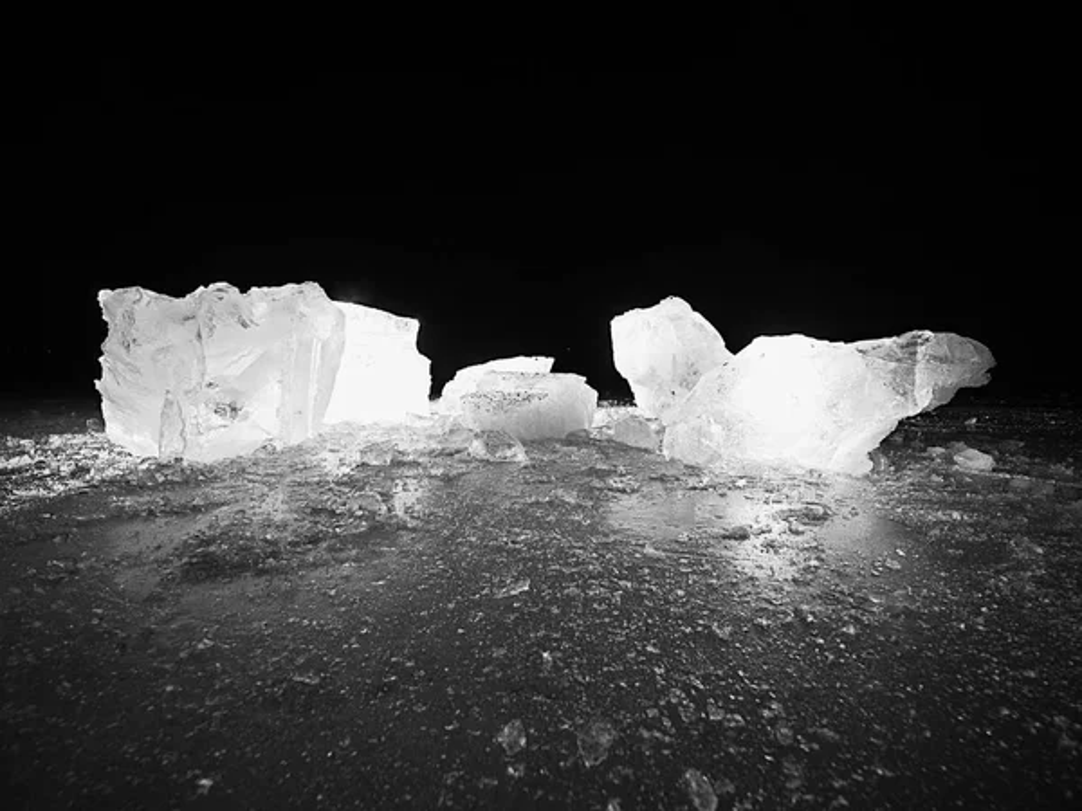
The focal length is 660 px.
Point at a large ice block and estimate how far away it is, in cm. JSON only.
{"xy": [819, 399], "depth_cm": 105.1}
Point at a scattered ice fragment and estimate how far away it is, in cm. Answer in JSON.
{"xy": [529, 404], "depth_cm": 136.4}
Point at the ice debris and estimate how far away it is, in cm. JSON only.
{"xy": [251, 368], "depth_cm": 109.5}
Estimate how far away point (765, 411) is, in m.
1.083
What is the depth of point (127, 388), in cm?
109.6
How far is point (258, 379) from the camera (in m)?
1.106
